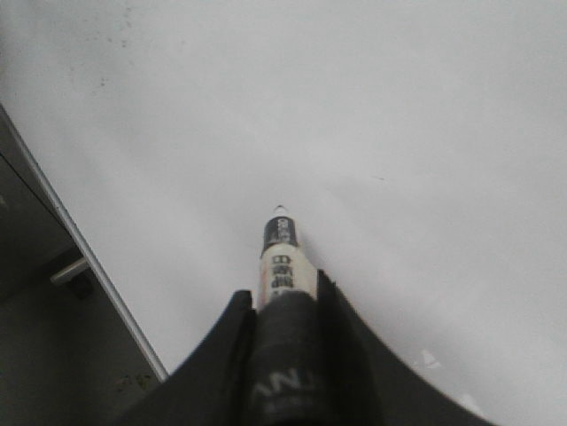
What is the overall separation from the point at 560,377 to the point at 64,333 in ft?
3.823

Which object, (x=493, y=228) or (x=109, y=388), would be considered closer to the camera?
(x=493, y=228)

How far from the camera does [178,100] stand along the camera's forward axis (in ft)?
1.117

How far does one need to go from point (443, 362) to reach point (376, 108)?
13.4 centimetres

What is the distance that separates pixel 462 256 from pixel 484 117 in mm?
66

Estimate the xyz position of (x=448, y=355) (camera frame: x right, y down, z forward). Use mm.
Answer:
(84, 76, 220)

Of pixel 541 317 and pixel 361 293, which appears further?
pixel 361 293

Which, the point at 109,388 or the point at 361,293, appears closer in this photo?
the point at 361,293

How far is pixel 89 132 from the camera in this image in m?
0.442

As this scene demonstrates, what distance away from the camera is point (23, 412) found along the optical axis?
100.0cm

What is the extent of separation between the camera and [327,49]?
24.5cm

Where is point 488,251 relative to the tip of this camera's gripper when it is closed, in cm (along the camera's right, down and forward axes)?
(9.4, -0.9, 8.9)

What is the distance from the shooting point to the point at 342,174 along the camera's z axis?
25.1 cm

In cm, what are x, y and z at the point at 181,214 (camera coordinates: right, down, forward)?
(-8.3, 1.0, 36.5)

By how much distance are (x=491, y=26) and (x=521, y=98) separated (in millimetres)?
34

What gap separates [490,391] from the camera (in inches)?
8.15

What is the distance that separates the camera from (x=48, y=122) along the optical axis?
0.498m

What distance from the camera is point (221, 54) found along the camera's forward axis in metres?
0.301

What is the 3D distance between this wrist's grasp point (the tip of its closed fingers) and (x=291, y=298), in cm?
1.5

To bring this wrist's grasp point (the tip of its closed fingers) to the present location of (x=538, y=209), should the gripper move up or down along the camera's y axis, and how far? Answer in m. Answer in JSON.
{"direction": "up", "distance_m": 0.029}

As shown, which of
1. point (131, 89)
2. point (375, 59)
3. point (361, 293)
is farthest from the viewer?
point (131, 89)

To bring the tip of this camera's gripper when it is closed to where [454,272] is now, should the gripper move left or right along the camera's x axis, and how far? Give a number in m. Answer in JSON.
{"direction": "right", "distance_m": 0.083}

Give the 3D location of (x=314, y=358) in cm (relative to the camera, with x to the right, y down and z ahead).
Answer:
(0.6, 2.8, 7.9)

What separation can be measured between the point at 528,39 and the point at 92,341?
1156 millimetres

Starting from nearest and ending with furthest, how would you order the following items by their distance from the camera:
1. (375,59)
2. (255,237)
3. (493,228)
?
(493,228) < (375,59) < (255,237)

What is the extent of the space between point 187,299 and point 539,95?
0.302m

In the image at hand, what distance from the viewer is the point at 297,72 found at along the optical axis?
0.856 feet
